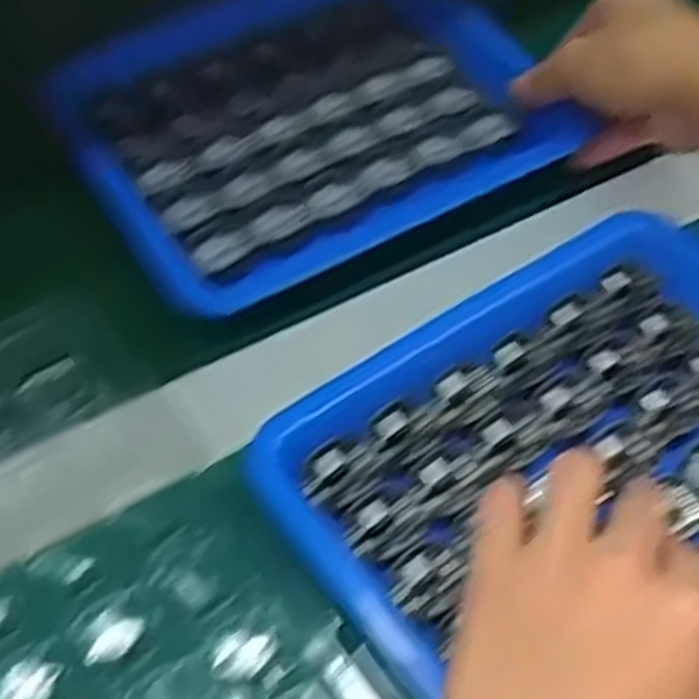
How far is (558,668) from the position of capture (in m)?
0.268

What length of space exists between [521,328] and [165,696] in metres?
0.198

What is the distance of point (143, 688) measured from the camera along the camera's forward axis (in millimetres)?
326

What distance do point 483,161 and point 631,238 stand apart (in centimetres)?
8.6

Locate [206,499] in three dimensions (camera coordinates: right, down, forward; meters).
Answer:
(-0.051, 0.053, 0.353)

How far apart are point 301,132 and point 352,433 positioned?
0.183 m

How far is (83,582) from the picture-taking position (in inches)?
13.62

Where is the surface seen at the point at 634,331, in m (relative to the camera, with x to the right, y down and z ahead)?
(0.119, -0.008, 0.408)

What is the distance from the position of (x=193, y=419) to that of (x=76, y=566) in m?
0.068

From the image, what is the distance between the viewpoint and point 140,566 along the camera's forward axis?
0.347m

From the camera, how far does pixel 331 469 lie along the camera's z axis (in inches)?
14.31

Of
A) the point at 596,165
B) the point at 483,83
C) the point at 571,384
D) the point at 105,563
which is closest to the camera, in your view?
the point at 105,563

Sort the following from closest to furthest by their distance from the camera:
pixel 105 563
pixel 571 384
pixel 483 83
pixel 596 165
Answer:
pixel 105 563
pixel 571 384
pixel 596 165
pixel 483 83

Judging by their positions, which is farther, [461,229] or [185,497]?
[461,229]

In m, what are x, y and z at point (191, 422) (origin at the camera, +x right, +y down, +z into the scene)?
(-0.060, 0.028, 0.379)

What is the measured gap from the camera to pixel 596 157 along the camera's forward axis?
1.500 ft

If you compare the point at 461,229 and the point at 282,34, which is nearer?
the point at 461,229

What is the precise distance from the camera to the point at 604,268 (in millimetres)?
425

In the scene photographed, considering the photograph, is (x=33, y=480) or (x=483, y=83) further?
(x=483, y=83)

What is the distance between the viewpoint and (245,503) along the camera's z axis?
345 millimetres

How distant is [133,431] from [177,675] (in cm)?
9.1

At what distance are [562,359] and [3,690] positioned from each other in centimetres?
23.8

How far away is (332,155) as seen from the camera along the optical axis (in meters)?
0.477
